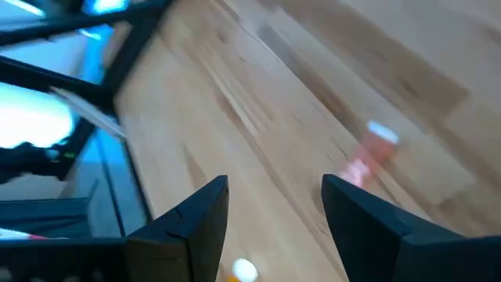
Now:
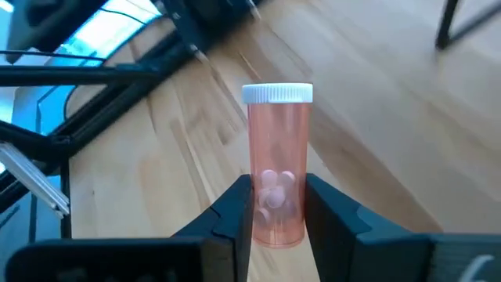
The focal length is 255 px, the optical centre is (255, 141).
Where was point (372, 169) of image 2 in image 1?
[340, 16]
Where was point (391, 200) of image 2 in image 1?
[356, 35]
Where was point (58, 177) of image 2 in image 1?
[111, 116]
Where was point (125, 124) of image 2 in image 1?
[148, 59]
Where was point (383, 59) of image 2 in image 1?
out of view
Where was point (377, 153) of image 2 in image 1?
[344, 1]
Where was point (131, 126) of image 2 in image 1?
[153, 59]
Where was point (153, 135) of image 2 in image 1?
[171, 59]
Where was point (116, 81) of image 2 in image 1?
[130, 21]
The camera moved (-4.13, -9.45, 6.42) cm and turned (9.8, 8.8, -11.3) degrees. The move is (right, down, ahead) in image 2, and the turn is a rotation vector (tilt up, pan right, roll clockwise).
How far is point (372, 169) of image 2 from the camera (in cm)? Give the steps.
Match in image 1: (340, 16)
Lens distortion: small
With the camera's turn undone = (340, 16) rotated by (-9.8, -8.8, 11.3) degrees = (311, 83)
Shift in y = 83 - 169 = -86 px
Pixels from centre = 83 - 141 = -58 px
Depth = (focal length · move down - pixels from centre · move ahead) / shift = (255 · (-9.45) - (-58) · 6.42) / (-86) = (-2409.75 - (-372.36)) / (-86) = -2037.39 / (-86) = 23.7 cm
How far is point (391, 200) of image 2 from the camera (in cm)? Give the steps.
Match in image 1: (356, 35)
Lens distortion: small
With the camera's turn undone = (356, 35) rotated by (-9.8, -8.8, 11.3) degrees = (322, 103)
Shift in y = 103 - 200 = -97 px
Pixels from centre = 103 - 141 = -38 px
Depth = (focal length · move down - pixels from centre · move ahead) / shift = (255 · (-9.45) - (-38) · 6.42) / (-97) = (-2409.75 - (-243.96)) / (-97) = -2165.79 / (-97) = 22.3 cm
